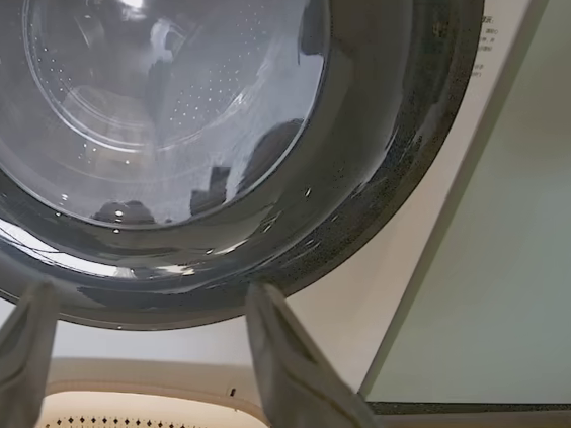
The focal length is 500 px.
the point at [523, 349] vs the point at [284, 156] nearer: The point at [284, 156].
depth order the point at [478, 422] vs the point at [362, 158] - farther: The point at [478, 422].
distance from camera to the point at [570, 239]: 58 centimeters.
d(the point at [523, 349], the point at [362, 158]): 39 centimeters.
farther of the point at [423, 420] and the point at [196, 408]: The point at [423, 420].
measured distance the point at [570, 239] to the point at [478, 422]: 35 centimeters.
